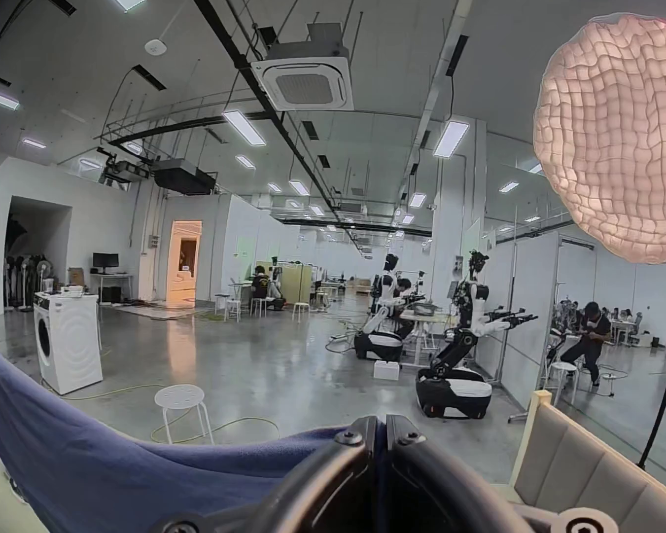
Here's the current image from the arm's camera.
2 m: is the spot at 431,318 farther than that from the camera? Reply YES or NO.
YES
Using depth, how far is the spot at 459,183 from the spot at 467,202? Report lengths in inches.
18.5
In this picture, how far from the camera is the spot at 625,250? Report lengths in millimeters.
573
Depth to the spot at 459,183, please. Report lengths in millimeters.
5445
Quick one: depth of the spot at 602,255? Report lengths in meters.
5.362
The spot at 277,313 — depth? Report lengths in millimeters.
6808
